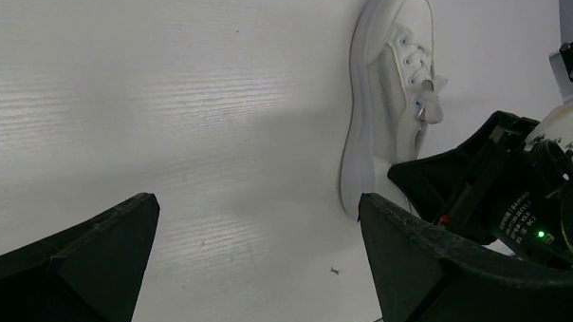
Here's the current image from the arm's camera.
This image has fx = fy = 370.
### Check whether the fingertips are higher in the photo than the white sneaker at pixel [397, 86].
no

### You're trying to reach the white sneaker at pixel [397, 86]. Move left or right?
right

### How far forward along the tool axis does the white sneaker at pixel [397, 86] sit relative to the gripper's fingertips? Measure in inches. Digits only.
7.2

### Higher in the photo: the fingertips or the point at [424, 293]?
the fingertips

